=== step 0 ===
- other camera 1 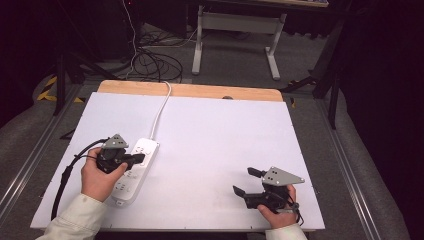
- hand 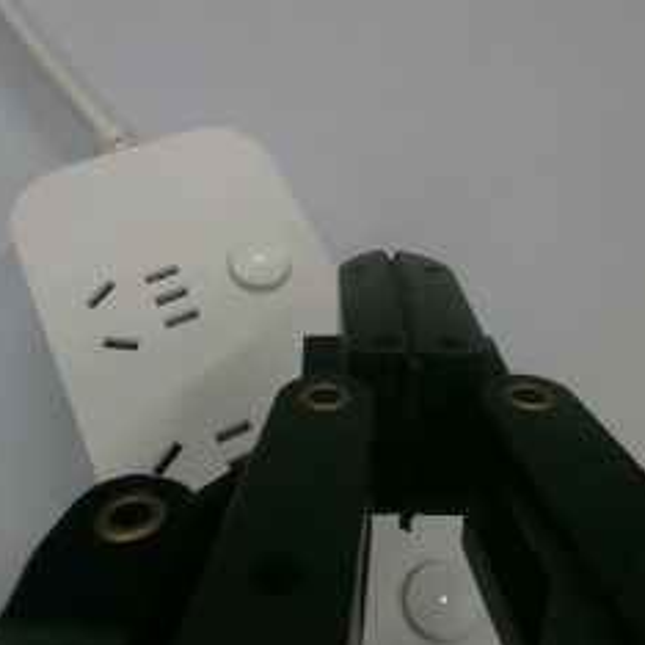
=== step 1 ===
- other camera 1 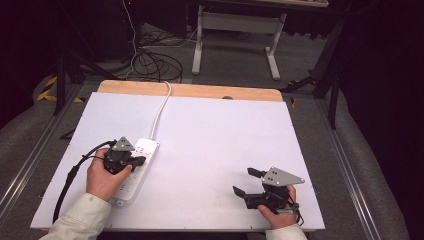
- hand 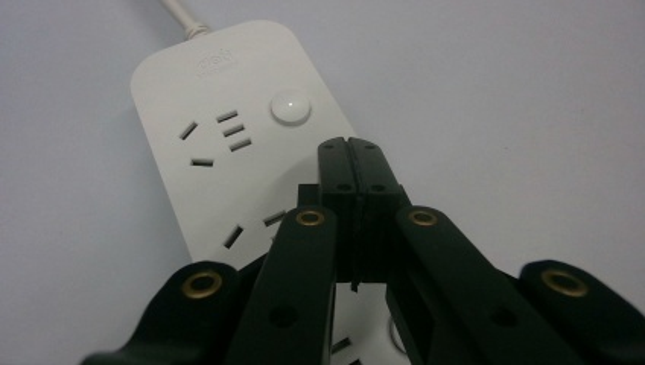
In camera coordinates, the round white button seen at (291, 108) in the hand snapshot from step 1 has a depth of 12.3 centimetres.
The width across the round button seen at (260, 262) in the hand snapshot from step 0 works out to 1.5 centimetres.
